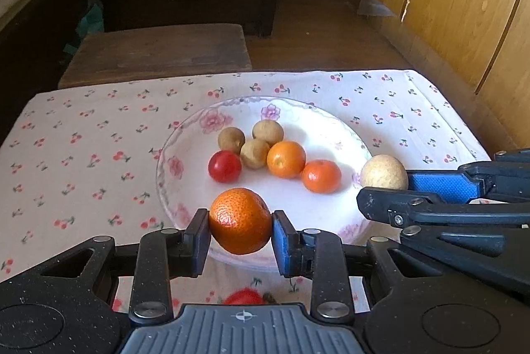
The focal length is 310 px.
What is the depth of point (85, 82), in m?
0.38
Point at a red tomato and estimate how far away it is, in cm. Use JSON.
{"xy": [225, 167], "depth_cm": 26.0}
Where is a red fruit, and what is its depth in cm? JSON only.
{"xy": [242, 297], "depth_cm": 18.2}
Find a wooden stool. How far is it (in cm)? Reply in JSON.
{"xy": [161, 51], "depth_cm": 43.3}
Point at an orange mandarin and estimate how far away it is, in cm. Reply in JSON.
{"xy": [241, 221], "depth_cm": 13.7}
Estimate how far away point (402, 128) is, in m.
0.34
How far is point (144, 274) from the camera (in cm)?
7.5
